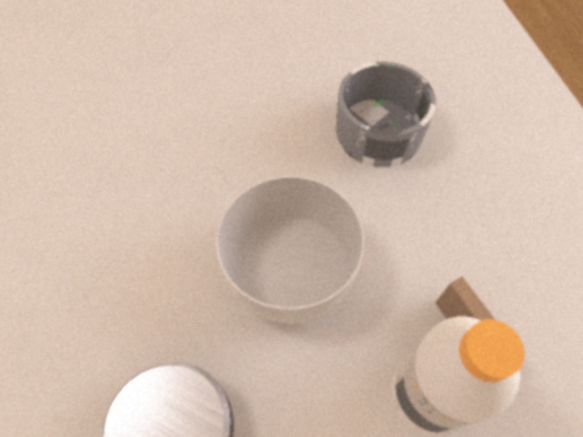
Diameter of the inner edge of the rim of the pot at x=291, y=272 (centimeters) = 10.9
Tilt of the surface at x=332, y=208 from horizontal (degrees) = 85
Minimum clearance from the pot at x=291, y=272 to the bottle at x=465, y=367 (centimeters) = 6.3
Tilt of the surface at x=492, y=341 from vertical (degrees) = 90
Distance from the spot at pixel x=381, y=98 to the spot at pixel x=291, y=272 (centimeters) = 21.5
